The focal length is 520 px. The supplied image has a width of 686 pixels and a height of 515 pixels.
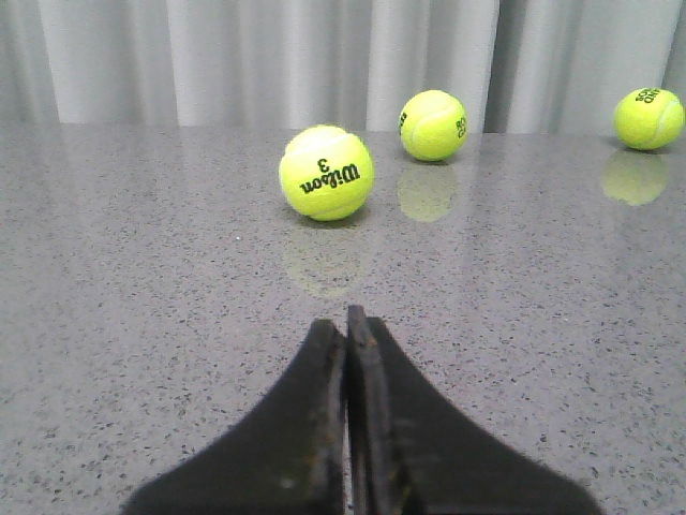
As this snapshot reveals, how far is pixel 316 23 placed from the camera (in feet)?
1.947

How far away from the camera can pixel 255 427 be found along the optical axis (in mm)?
75

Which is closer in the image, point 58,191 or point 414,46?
point 58,191

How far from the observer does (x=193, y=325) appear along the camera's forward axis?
264 mm

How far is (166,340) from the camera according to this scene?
253 mm

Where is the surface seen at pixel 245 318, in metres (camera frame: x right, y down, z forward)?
(-0.050, 0.043, 0.270)

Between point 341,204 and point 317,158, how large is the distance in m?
0.036

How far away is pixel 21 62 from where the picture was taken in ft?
2.049

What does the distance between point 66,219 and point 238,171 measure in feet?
0.508

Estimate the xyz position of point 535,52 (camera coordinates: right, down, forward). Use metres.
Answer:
(0.221, -0.209, 0.611)

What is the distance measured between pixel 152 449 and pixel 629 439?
178mm

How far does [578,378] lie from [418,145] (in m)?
0.311

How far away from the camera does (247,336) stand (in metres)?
0.256

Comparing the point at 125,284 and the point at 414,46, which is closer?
the point at 125,284

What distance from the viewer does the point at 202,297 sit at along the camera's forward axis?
0.288 metres

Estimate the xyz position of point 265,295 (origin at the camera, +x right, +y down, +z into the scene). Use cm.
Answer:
(-4.4, 3.4, 29.1)

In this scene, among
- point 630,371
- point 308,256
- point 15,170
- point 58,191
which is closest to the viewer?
point 630,371

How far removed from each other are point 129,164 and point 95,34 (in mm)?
210

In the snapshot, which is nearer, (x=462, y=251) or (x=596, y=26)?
(x=462, y=251)

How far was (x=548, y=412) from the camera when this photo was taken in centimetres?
21.3

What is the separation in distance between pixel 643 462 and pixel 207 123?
572 millimetres

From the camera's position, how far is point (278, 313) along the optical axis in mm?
275

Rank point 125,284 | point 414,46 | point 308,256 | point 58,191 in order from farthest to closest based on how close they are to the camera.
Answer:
1. point 414,46
2. point 58,191
3. point 308,256
4. point 125,284
